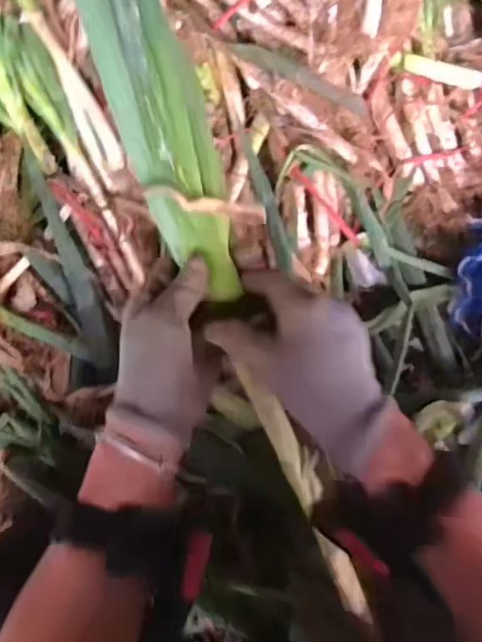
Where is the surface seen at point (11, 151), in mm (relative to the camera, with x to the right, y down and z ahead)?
(-316, -235, 749)

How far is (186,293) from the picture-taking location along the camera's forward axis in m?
0.400

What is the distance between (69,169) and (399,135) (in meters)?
0.499

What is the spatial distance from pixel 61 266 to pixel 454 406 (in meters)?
0.560

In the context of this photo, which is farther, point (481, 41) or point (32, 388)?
point (481, 41)

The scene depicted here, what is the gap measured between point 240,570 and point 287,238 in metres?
0.403

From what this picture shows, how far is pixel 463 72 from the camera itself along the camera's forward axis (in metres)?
0.872

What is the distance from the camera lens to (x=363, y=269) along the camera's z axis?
0.852 m

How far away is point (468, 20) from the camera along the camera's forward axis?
1.005m

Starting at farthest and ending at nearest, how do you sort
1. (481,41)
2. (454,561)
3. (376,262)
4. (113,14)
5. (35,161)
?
(481,41) > (376,262) > (35,161) > (113,14) > (454,561)

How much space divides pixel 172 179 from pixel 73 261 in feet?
1.403

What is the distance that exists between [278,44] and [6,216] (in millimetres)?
429

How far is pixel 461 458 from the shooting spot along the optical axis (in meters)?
0.757

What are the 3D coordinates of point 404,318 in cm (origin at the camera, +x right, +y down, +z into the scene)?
(22.3, -1.0, 81.9)

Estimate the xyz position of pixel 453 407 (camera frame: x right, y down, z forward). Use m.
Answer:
(0.281, 0.107, 0.813)

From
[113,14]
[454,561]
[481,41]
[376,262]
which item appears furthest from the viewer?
[481,41]

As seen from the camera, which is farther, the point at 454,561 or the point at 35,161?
the point at 35,161

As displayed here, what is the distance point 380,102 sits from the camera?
878 mm

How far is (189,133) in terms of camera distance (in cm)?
40.4

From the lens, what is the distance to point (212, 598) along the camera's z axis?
2.263 ft

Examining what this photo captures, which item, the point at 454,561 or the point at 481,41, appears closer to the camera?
the point at 454,561

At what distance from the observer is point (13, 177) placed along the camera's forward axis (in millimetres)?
725

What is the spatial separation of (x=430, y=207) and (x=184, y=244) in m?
0.608
